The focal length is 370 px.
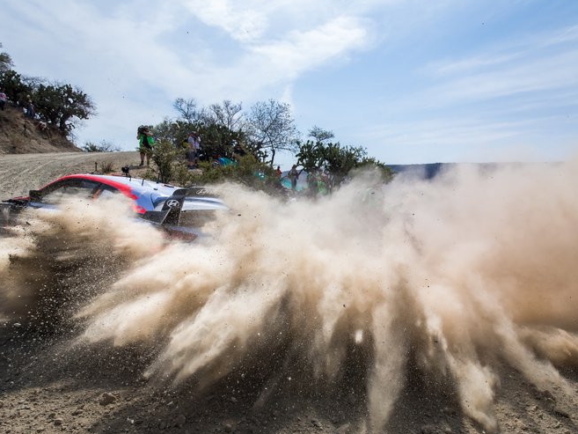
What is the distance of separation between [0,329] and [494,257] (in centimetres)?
509

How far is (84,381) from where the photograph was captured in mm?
2826

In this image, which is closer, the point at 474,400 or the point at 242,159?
the point at 474,400

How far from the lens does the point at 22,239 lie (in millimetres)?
4416

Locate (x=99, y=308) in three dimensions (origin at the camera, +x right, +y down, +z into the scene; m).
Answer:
(-1.80, 0.87, 3.55)

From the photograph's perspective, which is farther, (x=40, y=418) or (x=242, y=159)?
(x=242, y=159)

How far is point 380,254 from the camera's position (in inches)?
158

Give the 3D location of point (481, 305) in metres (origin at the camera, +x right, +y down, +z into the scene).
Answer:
(1.99, 0.92, 3.74)

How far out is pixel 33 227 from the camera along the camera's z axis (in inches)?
176

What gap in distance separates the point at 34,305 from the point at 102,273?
0.69m

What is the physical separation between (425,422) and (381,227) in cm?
231

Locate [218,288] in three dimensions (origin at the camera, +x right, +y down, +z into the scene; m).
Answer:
(-0.67, 0.69, 3.55)

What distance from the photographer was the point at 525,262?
416 cm

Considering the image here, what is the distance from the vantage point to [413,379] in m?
3.05

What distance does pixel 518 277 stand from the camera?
4.10 metres

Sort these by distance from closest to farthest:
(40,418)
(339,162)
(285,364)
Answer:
(40,418), (285,364), (339,162)

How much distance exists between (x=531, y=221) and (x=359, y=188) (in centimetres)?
275

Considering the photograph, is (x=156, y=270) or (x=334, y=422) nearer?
(x=334, y=422)

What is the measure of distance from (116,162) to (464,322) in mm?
15149

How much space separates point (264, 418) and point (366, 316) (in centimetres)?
135

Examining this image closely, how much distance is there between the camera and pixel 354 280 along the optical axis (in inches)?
145

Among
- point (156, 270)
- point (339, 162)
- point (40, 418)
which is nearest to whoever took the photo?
point (40, 418)

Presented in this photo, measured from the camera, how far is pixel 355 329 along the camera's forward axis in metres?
3.42
